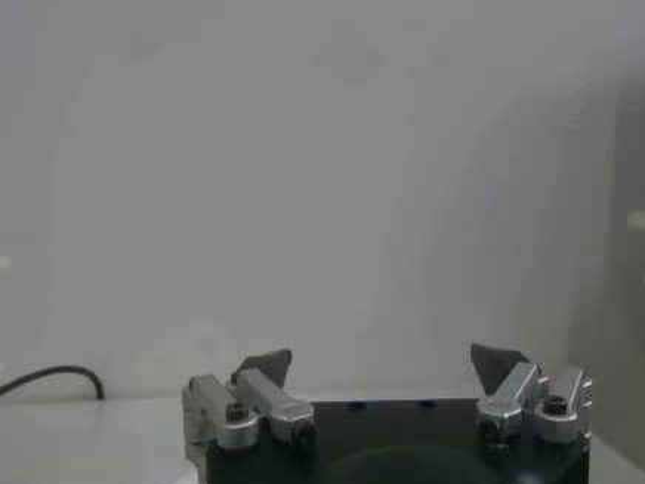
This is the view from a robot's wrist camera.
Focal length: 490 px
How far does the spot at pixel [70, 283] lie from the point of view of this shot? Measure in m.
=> 0.544m
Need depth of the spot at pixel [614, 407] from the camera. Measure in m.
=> 0.662m
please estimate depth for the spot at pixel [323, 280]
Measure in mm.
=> 585mm
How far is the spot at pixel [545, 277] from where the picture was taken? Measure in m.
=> 0.633m
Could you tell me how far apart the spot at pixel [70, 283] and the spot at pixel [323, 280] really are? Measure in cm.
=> 27.2cm
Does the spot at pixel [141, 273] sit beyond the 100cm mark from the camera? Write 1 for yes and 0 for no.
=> 0
